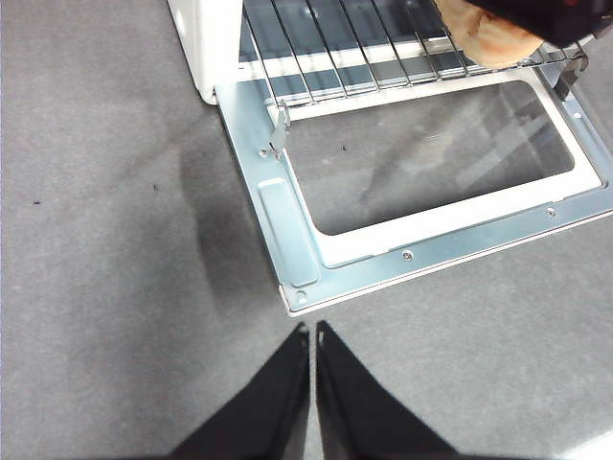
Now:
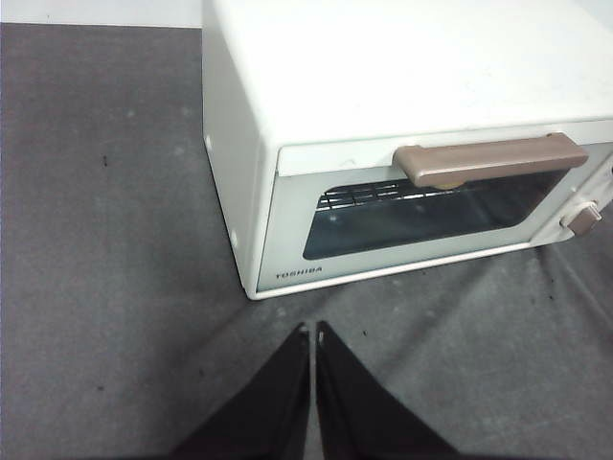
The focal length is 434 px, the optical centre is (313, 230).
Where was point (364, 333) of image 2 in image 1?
[344, 148]
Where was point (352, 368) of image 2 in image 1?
on the gripper
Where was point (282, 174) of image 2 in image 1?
out of view
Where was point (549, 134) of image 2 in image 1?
out of view
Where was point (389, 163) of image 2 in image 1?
out of view
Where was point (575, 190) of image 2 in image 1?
out of view
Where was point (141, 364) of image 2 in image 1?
[82, 177]
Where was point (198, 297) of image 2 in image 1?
[146, 105]
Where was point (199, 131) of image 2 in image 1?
out of view
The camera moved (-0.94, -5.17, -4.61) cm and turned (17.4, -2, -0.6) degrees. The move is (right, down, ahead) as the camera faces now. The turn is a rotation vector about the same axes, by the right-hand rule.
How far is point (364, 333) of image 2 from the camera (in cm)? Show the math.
Match in image 1: (344, 148)
Lens distortion: small
With the camera's turn undone = (344, 148) rotated by (-17.4, 2, 0.6) degrees = (359, 281)
Shift in y = 281 − 333 = -52 px
Pixels from centre = 281 − 230 = 51 px
Depth = (focal length × move down − pixels from centre × move ahead) ÷ shift = (434 × (-5.17) − 51 × (-4.61)) ÷ (-52) = (-2243.78 − (-235.11)) ÷ (-52) = -2008.67 ÷ (-52) = 38.6 cm
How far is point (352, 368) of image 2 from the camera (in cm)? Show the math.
Match in image 1: it moves with the camera, so can't triangulate
Estimated depth ≈ 9.1 cm
